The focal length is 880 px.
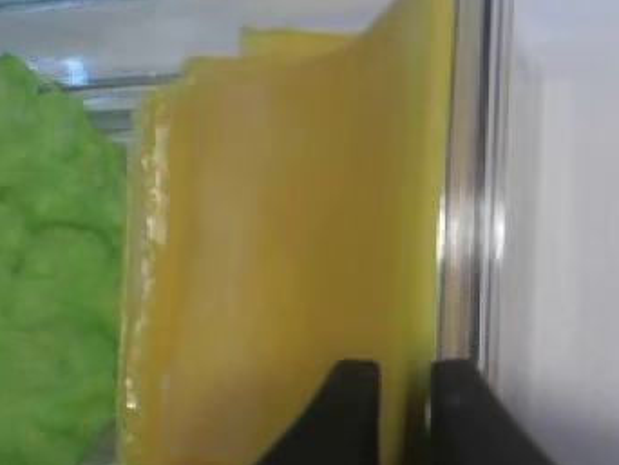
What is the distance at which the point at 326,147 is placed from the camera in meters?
0.166

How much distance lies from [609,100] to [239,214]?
0.082 metres

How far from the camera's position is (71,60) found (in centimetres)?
23.5

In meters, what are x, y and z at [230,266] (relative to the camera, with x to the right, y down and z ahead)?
(-0.016, 0.007, 0.182)

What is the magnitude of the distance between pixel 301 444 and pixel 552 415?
106 millimetres

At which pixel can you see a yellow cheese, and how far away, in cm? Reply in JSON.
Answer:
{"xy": [312, 239], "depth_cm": 16.5}

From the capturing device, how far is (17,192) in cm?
22.1

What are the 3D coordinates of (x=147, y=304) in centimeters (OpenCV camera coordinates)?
(-3.4, 1.6, 19.4)

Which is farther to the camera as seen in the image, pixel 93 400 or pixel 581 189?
pixel 93 400

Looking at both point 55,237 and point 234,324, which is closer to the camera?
point 234,324

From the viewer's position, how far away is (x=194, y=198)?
7.54 inches

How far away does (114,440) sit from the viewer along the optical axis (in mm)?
208

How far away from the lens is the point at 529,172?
0.627ft

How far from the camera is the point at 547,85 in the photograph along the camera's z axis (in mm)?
192

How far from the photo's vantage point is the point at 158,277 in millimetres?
193

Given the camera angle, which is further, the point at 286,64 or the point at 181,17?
the point at 181,17

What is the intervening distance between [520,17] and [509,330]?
0.233 feet

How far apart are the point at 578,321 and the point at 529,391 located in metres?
0.019
